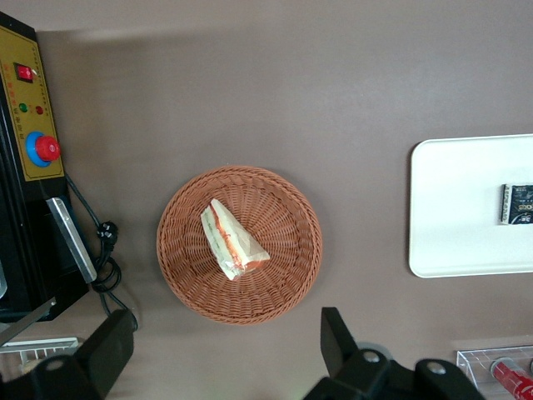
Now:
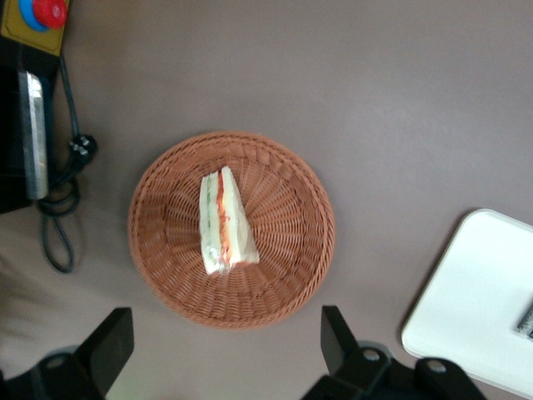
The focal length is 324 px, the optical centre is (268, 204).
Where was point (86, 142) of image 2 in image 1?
[107, 227]
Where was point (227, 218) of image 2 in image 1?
[228, 235]
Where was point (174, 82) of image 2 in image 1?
[150, 156]
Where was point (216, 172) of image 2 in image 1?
[208, 206]
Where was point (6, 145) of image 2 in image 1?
[56, 253]
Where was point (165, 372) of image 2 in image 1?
[241, 377]
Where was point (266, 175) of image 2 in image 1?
[246, 191]
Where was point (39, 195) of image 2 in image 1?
[92, 278]
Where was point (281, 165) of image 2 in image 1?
[252, 180]
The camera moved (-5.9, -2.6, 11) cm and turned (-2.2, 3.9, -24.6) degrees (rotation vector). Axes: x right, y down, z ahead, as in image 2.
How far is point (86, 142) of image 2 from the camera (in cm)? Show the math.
Match in image 1: (107, 227)
Lens distortion: small
Corrected for the turn = (107, 227) rotated by (2.2, -3.9, 24.6) degrees = (87, 139)
Shift in y = 139 - 142 = -3 px, too small to triangulate
Depth by eye ≈ 47.0 cm
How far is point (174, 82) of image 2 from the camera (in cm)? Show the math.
Match in image 1: (150, 156)
Lens distortion: small
Corrected for the turn = (150, 156) rotated by (2.2, -3.9, 24.6) degrees = (159, 91)
Shift in x = 159 - 174 = -15 px
Pixels from centre = 159 - 268 = -109 px
Depth = (focal length · move right - pixels from centre · move ahead) / shift = (324 · (-5.9) - (-109) · 11) / (-15) = (-1911.6 - (-1199)) / (-15) = -712.6 / (-15) = 47.5 cm
